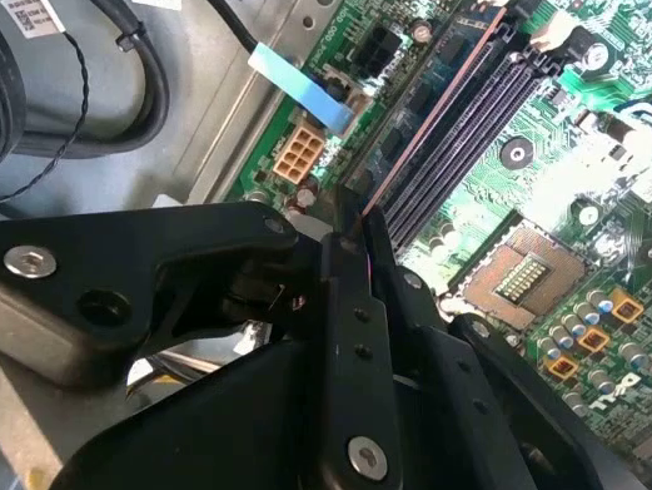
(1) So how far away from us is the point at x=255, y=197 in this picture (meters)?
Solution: 0.178 m
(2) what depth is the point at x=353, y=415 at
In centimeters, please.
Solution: 6.8 cm
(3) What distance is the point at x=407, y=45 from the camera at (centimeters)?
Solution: 15.5 cm
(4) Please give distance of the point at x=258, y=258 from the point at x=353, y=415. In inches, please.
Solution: 1.8 in
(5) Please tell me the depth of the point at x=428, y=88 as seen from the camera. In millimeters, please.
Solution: 159 mm
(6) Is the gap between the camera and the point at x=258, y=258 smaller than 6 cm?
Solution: no
